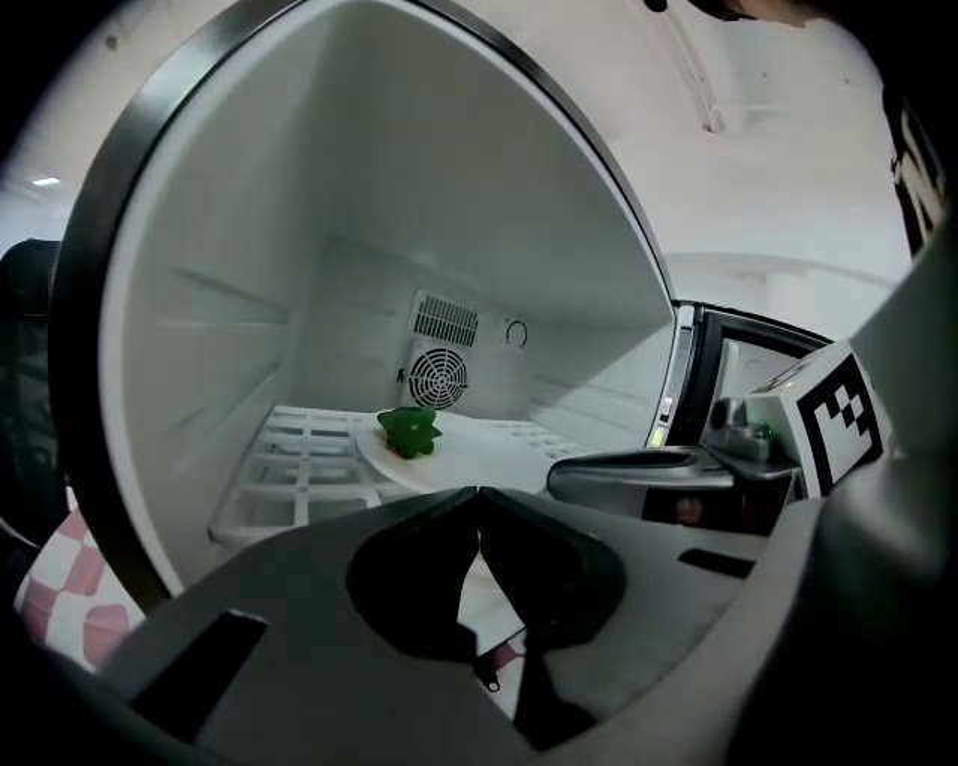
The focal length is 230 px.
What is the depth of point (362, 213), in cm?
15.0
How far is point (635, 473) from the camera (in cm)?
10.1
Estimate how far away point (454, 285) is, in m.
0.274
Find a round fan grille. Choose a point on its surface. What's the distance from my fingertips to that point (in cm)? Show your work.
Where the fingertips would meet: pixel (494, 483), depth ≈ 11.0 cm
Round fan grille: pixel (437, 379), depth ≈ 27.6 cm
Ahead = object depth - fingertip depth = 27.6 - 11.0 = 16.6 cm
Right of the fingertips ≈ -5.8 cm
Down from the fingertips ≈ -5.4 cm
Total distance = √(ahead² + right² + down²) = √(16.6² + (-5.8)² + (-5.4)²) = 18.4 cm
